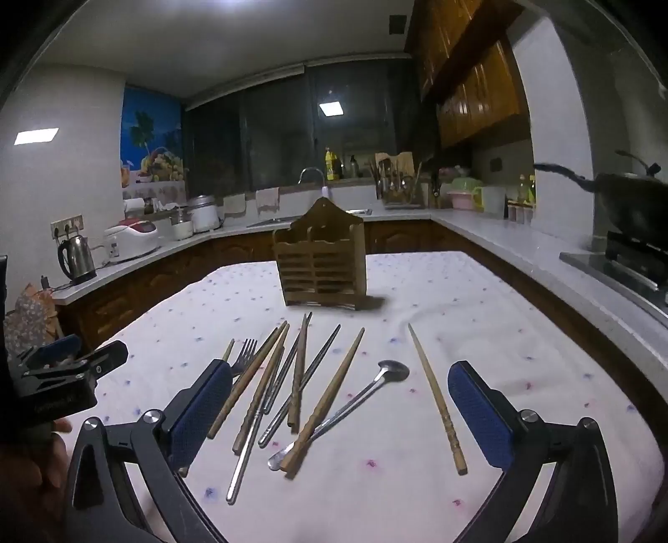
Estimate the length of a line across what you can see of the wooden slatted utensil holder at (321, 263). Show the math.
Actual size ≈ 15.5 cm
Edge pixels: (277, 268), (364, 248)
Apparent size = sqrt((364 - 277)^2 + (268 - 248)^2) = 89 px
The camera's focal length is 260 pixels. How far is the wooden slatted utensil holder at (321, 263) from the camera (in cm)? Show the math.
Distance from the camera = focal length * actual size / apparent size = 260 * 15.5 / 89 = 45.3 cm
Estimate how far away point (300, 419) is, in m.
0.211
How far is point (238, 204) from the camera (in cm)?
199.3
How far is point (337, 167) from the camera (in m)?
1.829
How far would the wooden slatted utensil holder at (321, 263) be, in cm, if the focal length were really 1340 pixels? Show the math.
Distance from the camera = focal length * actual size / apparent size = 1340 * 15.5 / 89 = 233.4 cm
